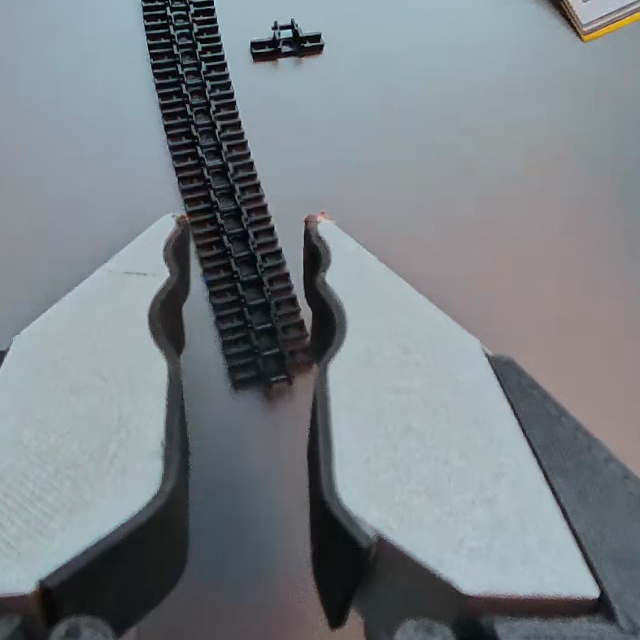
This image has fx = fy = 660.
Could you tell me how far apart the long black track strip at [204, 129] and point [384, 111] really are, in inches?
approx 2.0 inches
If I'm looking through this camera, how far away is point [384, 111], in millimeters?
I'd say 185 millimeters.
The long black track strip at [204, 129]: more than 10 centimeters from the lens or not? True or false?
true
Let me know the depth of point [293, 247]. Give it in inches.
It's 6.7 inches away.
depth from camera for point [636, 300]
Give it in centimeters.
It's roughly 18.1 centimeters from the lens.
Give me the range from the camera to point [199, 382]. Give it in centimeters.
That's 15.6 centimeters.
